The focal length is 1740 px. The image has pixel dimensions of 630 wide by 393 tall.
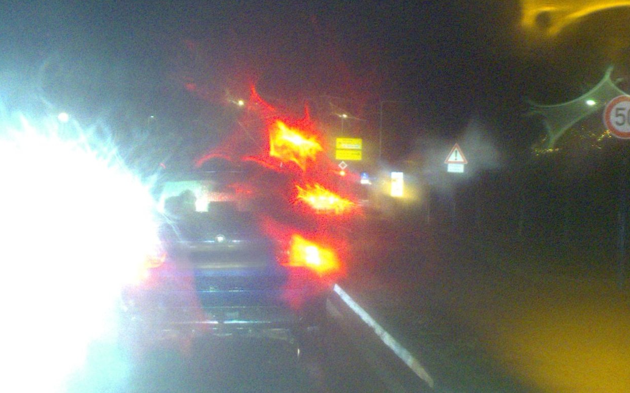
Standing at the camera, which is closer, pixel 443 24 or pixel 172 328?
pixel 172 328

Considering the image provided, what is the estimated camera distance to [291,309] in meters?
13.8

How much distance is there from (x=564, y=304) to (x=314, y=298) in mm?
10660

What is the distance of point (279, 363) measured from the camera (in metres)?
13.7

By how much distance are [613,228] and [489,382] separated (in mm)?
11880

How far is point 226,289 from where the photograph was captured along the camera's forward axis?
45.1 feet

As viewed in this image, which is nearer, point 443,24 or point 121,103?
point 121,103

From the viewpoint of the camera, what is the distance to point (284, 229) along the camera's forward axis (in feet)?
45.1

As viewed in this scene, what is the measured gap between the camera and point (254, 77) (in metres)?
13.8

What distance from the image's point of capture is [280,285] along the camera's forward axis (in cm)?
1375

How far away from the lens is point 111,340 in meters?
13.8

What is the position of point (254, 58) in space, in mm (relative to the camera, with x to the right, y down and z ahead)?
(-475, -1082, 13755)

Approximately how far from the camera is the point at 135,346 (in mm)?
13700

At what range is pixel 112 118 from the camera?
13839 mm

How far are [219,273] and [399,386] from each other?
1659 mm

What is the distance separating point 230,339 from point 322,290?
82 cm

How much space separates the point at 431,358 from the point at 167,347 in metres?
2.35

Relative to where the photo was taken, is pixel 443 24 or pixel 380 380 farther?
pixel 443 24

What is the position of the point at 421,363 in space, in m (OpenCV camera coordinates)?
(0.90, 1.41, 14.81)

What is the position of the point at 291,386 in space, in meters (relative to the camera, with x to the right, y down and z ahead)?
(-0.19, 1.48, 13.65)

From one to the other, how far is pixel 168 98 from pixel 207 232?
3.60 ft
